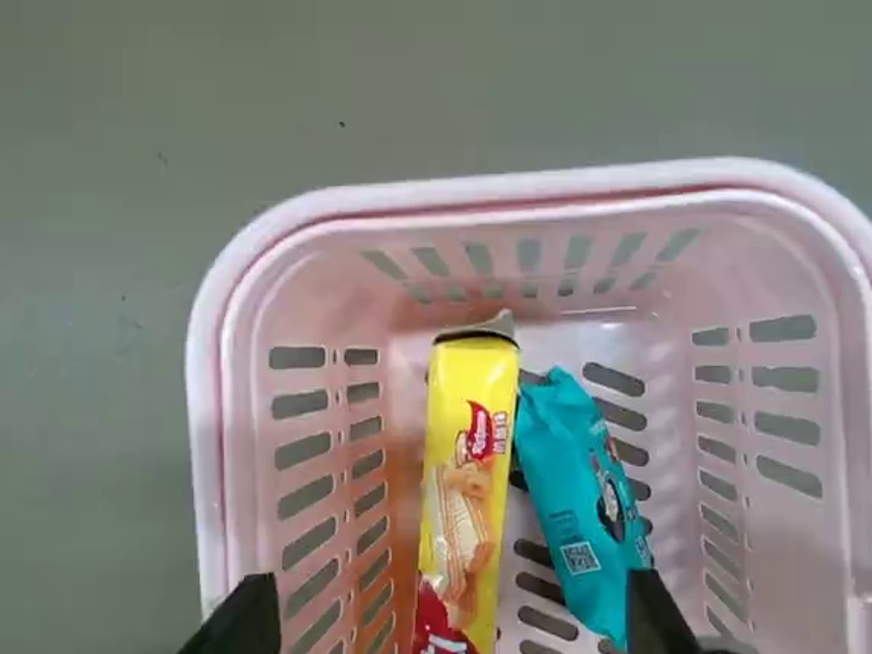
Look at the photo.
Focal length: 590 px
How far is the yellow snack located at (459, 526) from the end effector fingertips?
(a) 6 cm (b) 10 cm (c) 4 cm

(a) 6 cm

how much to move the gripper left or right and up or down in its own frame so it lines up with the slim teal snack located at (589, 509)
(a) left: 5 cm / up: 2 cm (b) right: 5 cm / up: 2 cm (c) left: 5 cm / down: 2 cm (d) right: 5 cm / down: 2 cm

(d) right: 5 cm / down: 2 cm

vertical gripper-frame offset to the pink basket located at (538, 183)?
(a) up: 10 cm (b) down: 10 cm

(a) up: 10 cm

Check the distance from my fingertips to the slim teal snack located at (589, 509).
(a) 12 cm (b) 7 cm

(a) 12 cm

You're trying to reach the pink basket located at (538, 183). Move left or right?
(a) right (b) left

(a) right

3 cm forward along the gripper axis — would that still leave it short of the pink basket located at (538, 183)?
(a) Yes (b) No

(b) No

